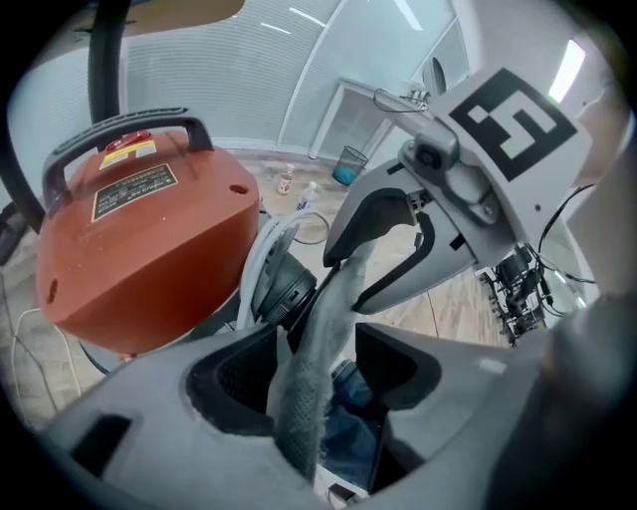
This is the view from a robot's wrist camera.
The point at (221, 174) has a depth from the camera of 9.1cm.
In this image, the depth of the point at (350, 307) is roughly 12.9cm.
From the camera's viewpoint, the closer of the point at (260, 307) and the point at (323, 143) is the point at (260, 307).
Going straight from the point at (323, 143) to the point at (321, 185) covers 61.6cm.
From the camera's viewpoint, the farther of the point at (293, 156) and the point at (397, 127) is the point at (397, 127).
